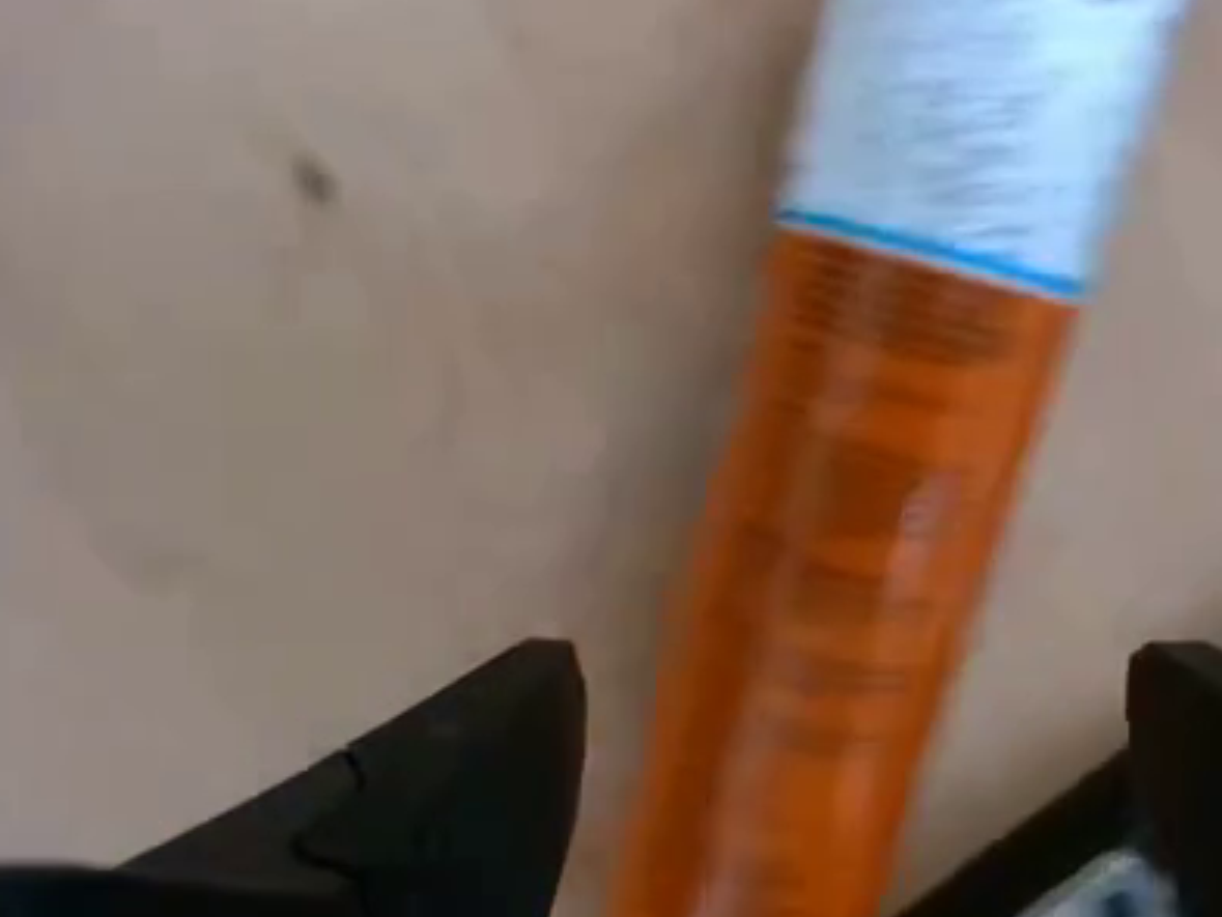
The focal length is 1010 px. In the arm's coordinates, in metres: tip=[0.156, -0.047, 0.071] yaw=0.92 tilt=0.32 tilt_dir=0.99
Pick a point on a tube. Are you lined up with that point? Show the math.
Tube: pixel (884, 517)
Where the gripper would land: (727, 503)
Gap right in the image ~ 0.020 m
Gap up in the image ~ 0.000 m
Image right, in the arm's axes = (cos(yaw), sin(yaw)) = (cos(0.92), sin(0.92)) = (0.606, 0.796)
Image up, in the arm's axes = (-sin(yaw), cos(yaw)) = (-0.796, 0.606)
Move = gap right * image right + gap up * image up = 0.020 * (0.606, 0.796) + 0.000 * (-0.796, 0.606) = (0.012, 0.016) m
New position = tip + move = (0.156, -0.047) + (0.012, 0.016) = (0.168, -0.031) m
Distance to move = sqrt(0.012**2 + 0.016**2) = 0.02000 m
Lined up (within 0.02 m)? 0.02000 >= 0.02, so no
